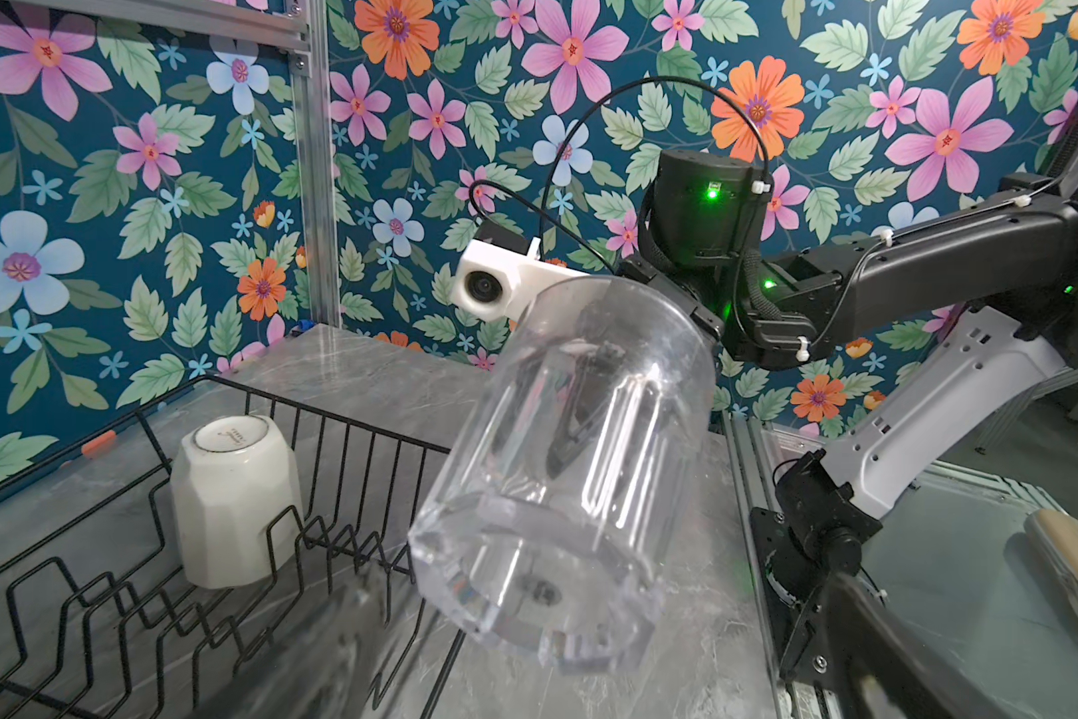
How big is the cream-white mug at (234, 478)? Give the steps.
Real size ≈ 12.6 cm
Opposite edges: (226, 417), (249, 583)
Apparent size = sqrt((249 - 226)^2 + (583 - 417)^2) = 168 px
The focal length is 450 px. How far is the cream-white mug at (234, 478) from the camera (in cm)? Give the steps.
Depth = focal length * real size / apparent size = 450 * 12.6 / 168 = 33.8 cm
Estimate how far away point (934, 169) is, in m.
0.596
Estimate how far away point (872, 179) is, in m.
0.610
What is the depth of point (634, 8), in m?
0.565
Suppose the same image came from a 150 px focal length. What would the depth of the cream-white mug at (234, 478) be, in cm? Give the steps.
Depth = focal length * real size / apparent size = 150 * 12.6 / 168 = 11.2 cm
